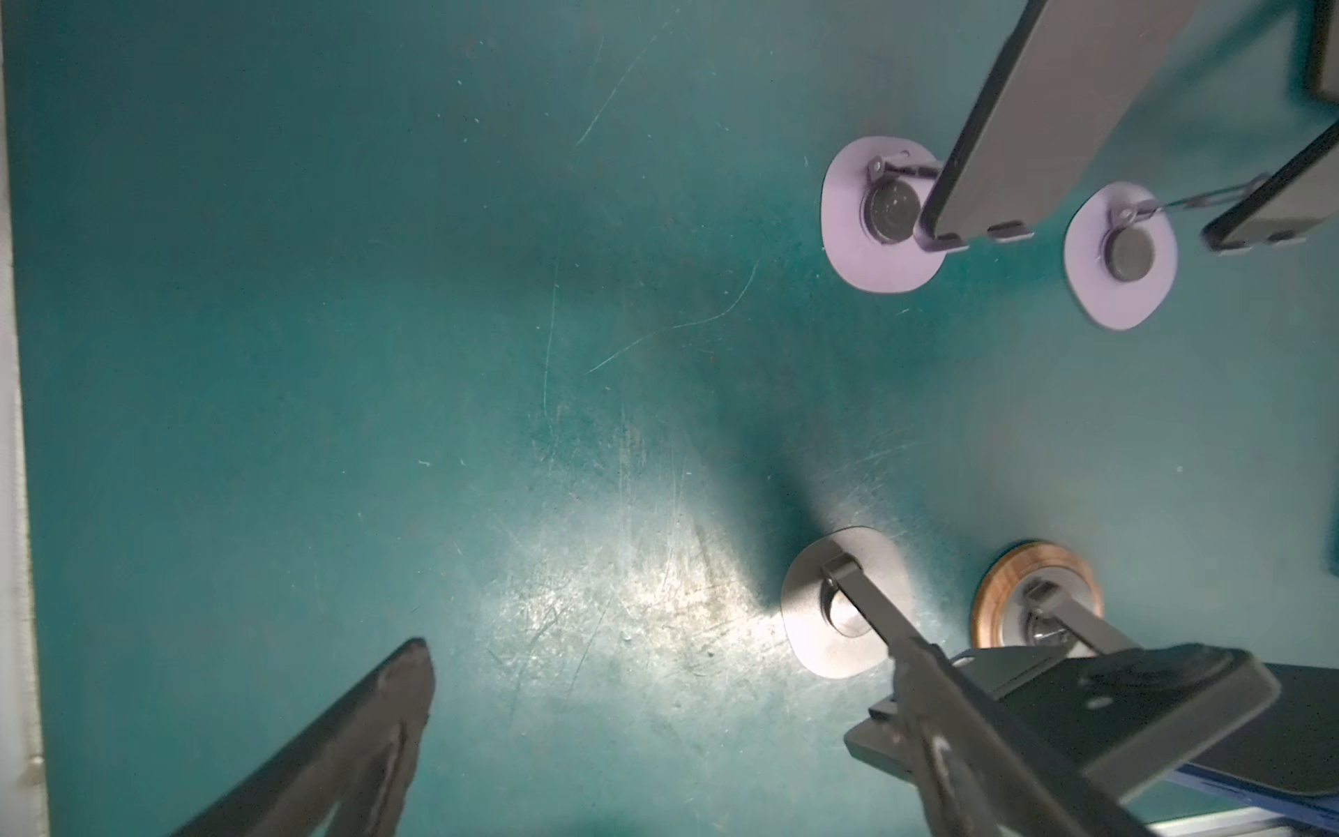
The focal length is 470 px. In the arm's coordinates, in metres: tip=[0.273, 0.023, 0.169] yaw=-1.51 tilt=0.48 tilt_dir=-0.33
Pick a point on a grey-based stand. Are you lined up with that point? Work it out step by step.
Grey-based stand: pixel (844, 602)
Where the gripper would land: (605, 500)
Error right in the image: about 0.136 m
Error up in the image: about -0.059 m
Image right, in the arm's axes = (cos(yaw), sin(yaw)) = (cos(-1.51), sin(-1.51)) = (0.061, -0.998)
Image up, in the arm's axes = (-sin(yaw), cos(yaw)) = (0.998, 0.061)
Move = error right * image right + error up * image up = 0.136 * (0.061, -0.998) + (-0.059) * (0.998, 0.061) = (-0.051, -0.139) m
New position = tip + move = (0.273, 0.023) + (-0.051, -0.139) = (0.222, -0.116) m
Distance to move = sqrt((-0.051)^2 + (-0.139)^2) = 0.148 m
Lined up (within 0.02 m)? 0.148 >= 0.02, so no
